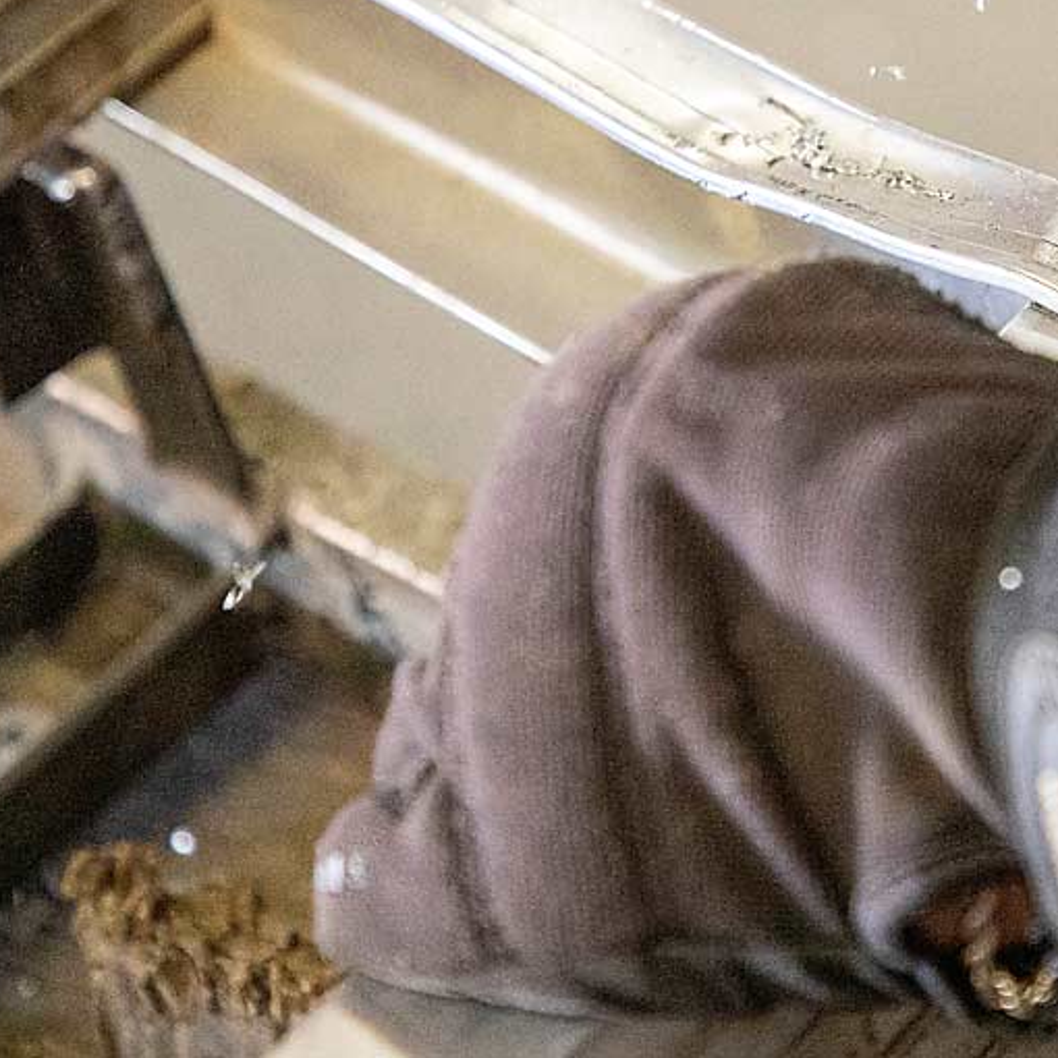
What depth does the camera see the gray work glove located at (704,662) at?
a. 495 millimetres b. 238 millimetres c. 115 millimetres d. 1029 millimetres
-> a
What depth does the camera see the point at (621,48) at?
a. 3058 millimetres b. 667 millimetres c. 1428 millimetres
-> b
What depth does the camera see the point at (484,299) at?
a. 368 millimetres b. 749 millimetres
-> b
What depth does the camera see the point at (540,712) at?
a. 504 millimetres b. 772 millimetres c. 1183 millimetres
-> a
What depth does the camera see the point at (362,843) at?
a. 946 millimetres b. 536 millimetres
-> b
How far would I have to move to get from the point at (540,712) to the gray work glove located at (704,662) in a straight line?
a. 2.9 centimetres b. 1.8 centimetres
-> a
